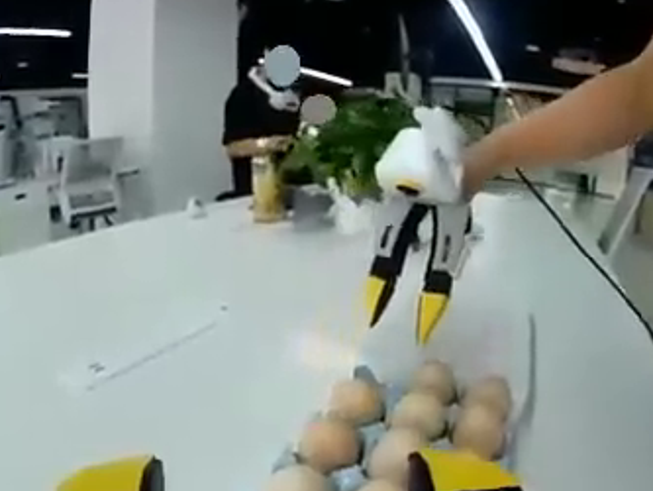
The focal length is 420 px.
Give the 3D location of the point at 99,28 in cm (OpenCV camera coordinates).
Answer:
(-193.5, -195.9, 290.8)

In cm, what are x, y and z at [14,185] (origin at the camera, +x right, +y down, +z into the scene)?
(-190.9, -40.2, 202.9)

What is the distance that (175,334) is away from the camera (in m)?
0.46

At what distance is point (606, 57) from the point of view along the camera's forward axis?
3.95m

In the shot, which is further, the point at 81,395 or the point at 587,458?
the point at 81,395

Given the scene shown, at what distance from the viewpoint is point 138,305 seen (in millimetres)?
530

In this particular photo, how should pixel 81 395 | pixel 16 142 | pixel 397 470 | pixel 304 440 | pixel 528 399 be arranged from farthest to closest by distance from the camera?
pixel 16 142
pixel 528 399
pixel 81 395
pixel 304 440
pixel 397 470

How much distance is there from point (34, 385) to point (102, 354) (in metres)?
0.09

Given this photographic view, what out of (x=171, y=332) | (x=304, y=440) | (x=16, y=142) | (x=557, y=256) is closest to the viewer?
(x=304, y=440)

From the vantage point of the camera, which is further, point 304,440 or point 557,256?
point 557,256

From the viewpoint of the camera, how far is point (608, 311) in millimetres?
563

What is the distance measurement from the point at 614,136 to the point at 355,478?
0.39 m

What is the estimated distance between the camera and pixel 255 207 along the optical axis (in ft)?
3.47

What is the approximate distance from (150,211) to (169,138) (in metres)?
0.57

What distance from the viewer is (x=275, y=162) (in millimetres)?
1002

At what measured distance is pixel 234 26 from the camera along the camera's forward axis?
10.861 ft

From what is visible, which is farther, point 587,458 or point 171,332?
point 171,332

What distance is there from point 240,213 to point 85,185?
180.2 cm

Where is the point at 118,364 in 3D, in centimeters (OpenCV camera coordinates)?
(-21.6, 12.4, 38.3)

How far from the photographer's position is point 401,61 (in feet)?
6.57

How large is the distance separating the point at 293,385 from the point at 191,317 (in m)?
0.20

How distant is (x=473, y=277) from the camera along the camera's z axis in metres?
0.70

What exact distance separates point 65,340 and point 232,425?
25.7 cm
